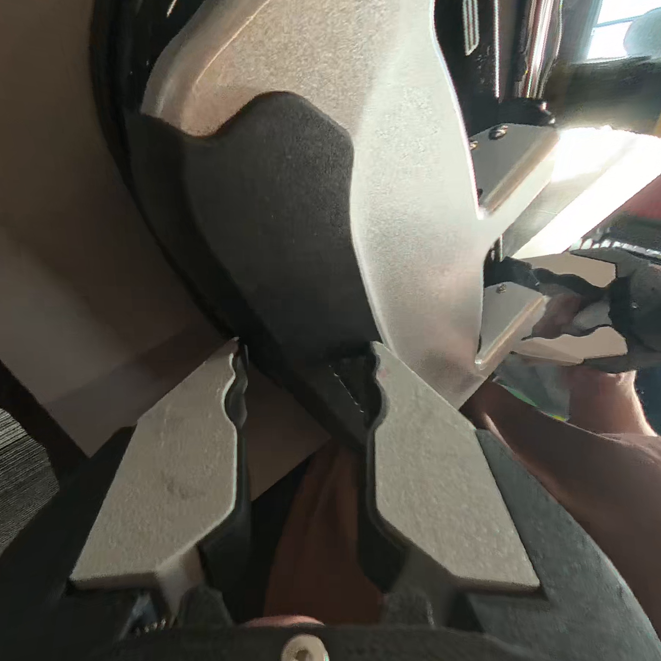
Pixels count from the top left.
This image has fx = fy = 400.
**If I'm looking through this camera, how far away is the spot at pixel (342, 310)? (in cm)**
about 12.4 cm

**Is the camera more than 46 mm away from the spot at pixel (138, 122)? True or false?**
true

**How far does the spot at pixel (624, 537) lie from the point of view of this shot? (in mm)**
about 255 mm

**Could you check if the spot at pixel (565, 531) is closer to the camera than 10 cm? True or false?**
true

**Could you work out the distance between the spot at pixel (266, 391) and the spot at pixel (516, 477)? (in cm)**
about 16.3 cm

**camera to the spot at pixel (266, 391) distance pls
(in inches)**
about 8.8 in

